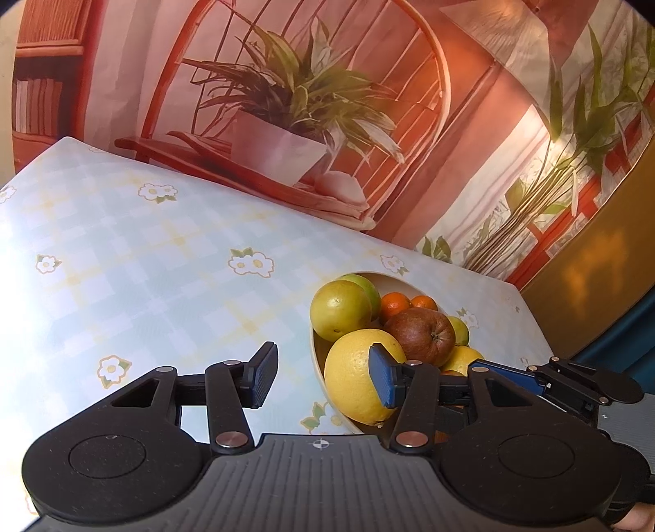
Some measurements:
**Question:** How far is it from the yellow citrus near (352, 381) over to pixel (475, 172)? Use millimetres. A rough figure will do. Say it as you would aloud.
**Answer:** four hundred sixty-one millimetres

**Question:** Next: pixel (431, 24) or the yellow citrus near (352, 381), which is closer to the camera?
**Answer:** the yellow citrus near (352, 381)

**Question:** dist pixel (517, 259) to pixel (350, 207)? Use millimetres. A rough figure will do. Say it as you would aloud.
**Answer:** four hundred thirty-nine millimetres

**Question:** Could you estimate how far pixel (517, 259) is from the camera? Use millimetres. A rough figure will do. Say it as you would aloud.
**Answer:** six hundred eighteen millimetres

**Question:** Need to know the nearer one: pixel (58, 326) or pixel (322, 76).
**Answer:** pixel (58, 326)

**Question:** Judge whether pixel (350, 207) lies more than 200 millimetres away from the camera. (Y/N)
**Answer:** Y

